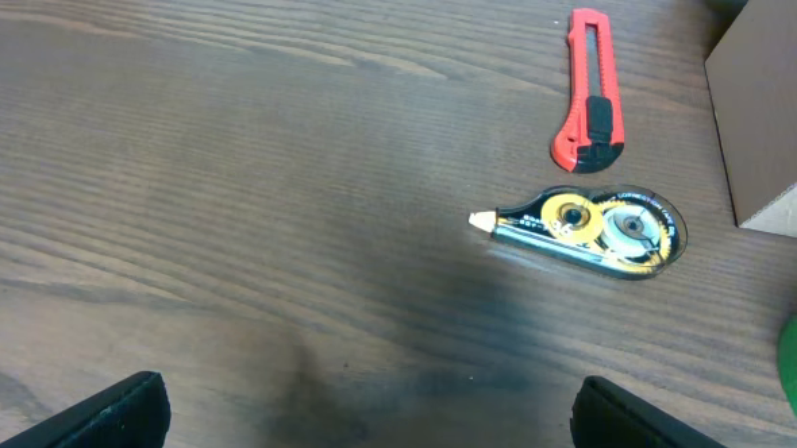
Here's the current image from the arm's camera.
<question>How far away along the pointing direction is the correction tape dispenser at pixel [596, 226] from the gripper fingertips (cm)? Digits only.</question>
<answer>13.3</answer>
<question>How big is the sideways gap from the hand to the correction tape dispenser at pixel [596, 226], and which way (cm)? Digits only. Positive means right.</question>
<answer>+11.6</answer>
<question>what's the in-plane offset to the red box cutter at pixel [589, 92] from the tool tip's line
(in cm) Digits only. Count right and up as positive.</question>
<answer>+14.3, +3.6</answer>
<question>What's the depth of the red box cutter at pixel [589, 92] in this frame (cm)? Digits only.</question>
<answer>28.4</answer>
